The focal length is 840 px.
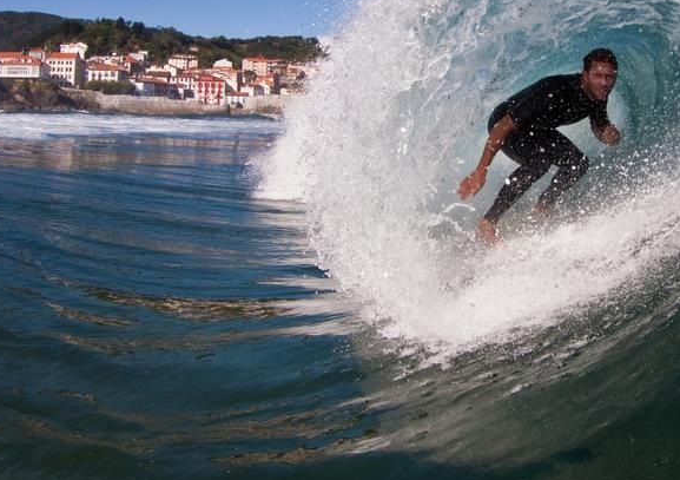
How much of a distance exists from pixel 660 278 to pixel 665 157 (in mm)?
2038

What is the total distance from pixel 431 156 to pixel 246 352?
224cm

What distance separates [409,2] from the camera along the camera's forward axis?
5878 mm

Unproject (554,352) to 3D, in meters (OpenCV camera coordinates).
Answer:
(0.94, 0.48, 3.69)

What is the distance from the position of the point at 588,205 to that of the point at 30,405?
356 cm

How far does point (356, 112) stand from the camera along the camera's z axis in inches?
247

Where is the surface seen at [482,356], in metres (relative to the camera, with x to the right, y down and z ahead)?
(0.66, 0.53, 3.91)

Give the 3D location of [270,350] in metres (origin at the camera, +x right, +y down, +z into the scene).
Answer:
(-0.37, 0.59, 4.67)

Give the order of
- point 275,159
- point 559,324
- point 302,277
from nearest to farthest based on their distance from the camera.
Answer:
1. point 559,324
2. point 302,277
3. point 275,159

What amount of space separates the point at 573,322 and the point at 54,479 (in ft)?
7.43

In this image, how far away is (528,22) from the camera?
232 inches

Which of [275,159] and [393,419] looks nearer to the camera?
[393,419]

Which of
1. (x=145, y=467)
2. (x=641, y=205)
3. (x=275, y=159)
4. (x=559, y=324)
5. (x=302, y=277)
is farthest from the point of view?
(x=275, y=159)

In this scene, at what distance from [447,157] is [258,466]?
3814 millimetres

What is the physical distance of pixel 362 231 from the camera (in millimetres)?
6036

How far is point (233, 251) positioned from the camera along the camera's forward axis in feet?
26.3

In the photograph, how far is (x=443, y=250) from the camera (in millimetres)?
5535

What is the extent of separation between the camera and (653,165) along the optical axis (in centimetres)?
565

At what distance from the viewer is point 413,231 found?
564cm

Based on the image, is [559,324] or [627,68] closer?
[559,324]

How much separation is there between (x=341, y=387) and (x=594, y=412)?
1284 millimetres

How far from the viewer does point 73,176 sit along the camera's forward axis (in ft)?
48.2

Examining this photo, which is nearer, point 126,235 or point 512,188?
point 512,188
